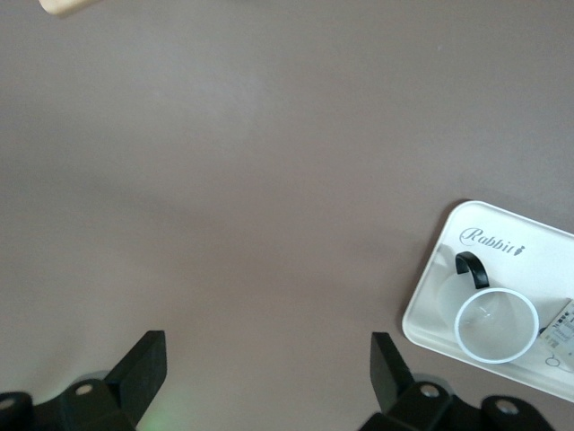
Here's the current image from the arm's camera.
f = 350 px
Straight-line distance, the spot at pixel x=299, y=254 to the spot at pixel x=408, y=156? [centimetres] Use a full sentence. -> The actual distance between the spot at pixel x=299, y=254 and the spot at pixel x=408, y=156 is close to 20.2 cm.
Straight-line distance, the spot at pixel x=394, y=189 to the spot at pixel x=84, y=266? [centimetres] Use a full sentence. -> The actual distance between the spot at pixel x=394, y=189 and the spot at pixel x=84, y=266 is close to 47.9 cm.
Straight-line distance, the spot at pixel x=476, y=61 to the spot at pixel x=221, y=171? [centimetres] Use a full sentence. -> The actual distance between the spot at pixel x=476, y=61 and the spot at pixel x=221, y=171 is close to 36.4 cm.
Looking at this photo, what's the depth of the spot at pixel x=408, y=156? [centimetres] Use a full sentence. -> Measured from the camera, the spot at pixel x=408, y=156 is 46.7 cm away.
Depth reading at the spot at pixel x=84, y=266? [centimetres] Use a full sentence. -> The range from the camera to the spot at pixel x=84, y=266 is 53.5 cm.
Please tell me the depth of the spot at pixel x=221, y=171 as seen from the camera. [centimetres] Use a full sentence. -> The photo places the spot at pixel x=221, y=171 at a depth of 49.3 cm.
Give the depth of the spot at pixel x=476, y=61 relative to the camera. [centimetres] Use a full sentence. -> The spot at pixel x=476, y=61 has a depth from the camera of 44.1 cm.
